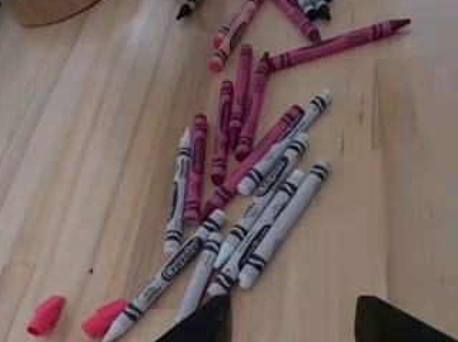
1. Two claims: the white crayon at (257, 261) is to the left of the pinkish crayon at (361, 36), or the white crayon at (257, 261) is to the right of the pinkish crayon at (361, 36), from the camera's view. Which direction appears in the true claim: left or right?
Left
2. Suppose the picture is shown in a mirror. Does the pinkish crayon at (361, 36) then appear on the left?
Yes
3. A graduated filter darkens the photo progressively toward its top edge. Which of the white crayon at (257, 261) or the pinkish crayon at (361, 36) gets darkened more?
The pinkish crayon
